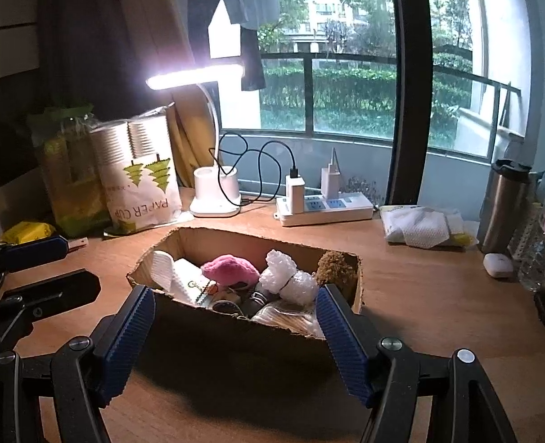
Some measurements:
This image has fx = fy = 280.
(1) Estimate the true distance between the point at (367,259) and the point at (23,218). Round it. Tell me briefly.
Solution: roughly 0.75 meters
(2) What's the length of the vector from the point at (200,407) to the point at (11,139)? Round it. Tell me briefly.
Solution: I'd say 0.68 meters.
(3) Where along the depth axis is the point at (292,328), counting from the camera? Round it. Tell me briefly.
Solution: It's about 0.26 meters away.
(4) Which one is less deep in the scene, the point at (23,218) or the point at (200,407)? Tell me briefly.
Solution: The point at (200,407) is in front.
